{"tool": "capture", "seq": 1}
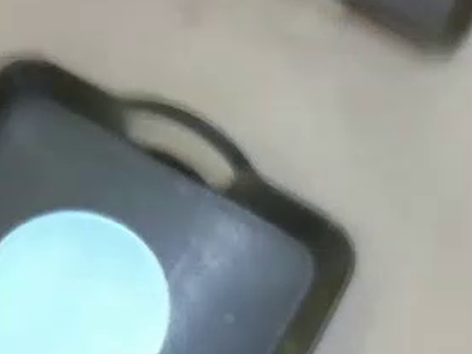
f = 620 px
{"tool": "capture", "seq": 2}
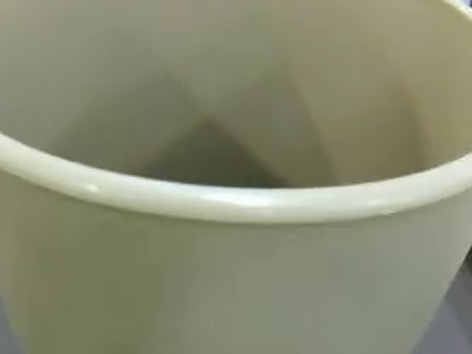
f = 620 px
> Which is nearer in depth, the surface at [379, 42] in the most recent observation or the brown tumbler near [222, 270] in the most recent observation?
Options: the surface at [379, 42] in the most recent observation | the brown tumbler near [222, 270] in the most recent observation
the brown tumbler near [222, 270] in the most recent observation
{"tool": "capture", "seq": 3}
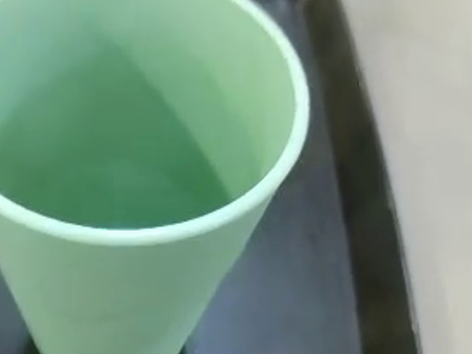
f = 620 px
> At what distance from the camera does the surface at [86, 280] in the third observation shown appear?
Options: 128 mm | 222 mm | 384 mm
128 mm
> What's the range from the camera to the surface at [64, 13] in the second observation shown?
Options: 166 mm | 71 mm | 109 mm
109 mm
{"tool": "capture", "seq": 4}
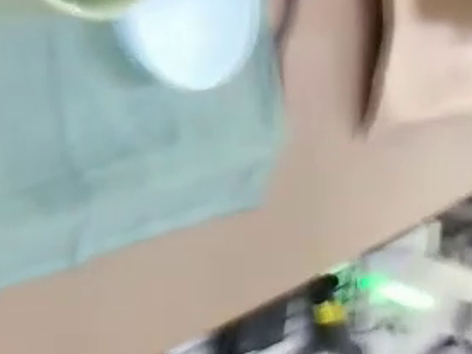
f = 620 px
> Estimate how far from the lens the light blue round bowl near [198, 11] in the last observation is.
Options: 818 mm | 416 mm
416 mm
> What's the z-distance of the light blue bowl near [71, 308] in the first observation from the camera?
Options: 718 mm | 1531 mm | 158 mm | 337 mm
337 mm
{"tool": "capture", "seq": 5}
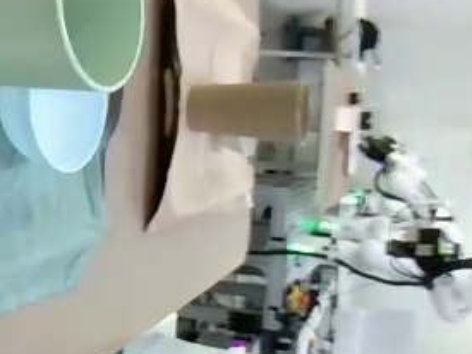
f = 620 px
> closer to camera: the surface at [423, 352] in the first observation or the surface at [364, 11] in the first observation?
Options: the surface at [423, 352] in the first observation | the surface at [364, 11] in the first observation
the surface at [423, 352] in the first observation
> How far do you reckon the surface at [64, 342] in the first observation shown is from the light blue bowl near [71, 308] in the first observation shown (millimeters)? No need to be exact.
20 mm
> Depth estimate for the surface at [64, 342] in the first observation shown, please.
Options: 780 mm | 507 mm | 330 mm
330 mm
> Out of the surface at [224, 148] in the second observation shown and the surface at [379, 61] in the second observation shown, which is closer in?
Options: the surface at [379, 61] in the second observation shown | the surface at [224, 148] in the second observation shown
the surface at [379, 61] in the second observation shown
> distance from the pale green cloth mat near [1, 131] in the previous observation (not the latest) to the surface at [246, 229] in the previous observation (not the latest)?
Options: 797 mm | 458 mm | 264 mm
264 mm
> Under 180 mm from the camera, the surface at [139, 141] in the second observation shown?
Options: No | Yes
Yes
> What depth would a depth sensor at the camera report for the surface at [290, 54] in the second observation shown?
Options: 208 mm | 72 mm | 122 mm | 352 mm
122 mm
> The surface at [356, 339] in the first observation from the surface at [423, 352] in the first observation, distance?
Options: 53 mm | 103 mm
53 mm
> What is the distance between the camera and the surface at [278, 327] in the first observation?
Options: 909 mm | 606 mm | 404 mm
404 mm
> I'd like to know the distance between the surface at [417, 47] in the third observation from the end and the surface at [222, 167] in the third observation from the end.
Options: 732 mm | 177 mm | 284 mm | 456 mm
284 mm
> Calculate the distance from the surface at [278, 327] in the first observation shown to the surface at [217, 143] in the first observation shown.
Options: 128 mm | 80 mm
128 mm
